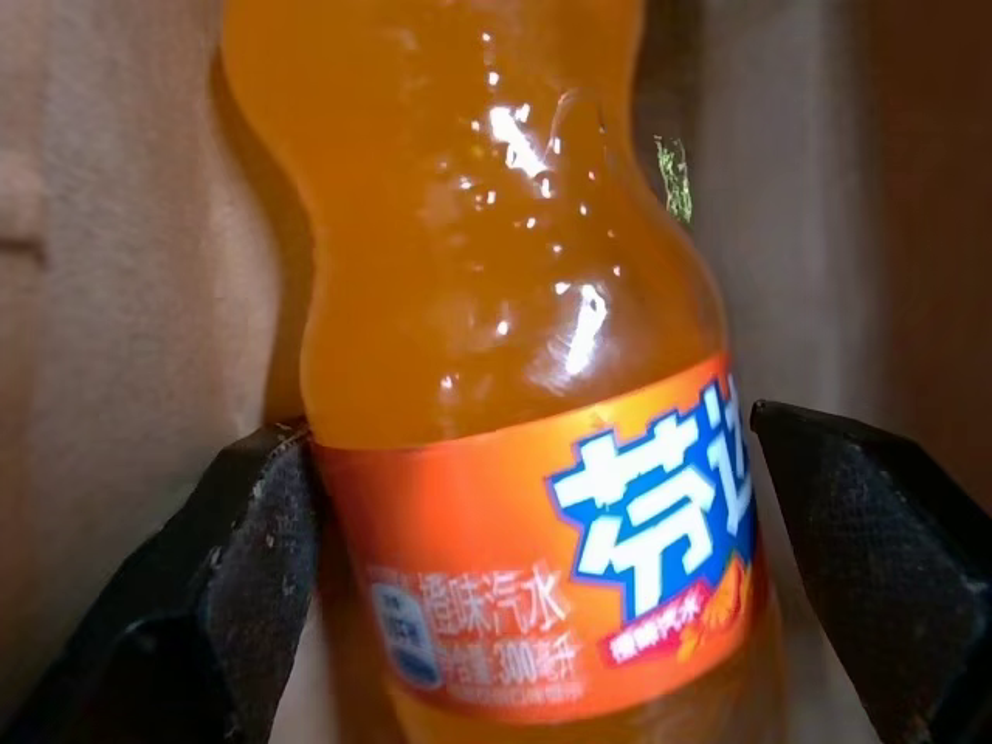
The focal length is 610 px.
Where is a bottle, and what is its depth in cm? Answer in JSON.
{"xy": [521, 399], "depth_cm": 7.0}
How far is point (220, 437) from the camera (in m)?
0.083
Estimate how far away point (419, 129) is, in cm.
7.4
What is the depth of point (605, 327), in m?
0.073
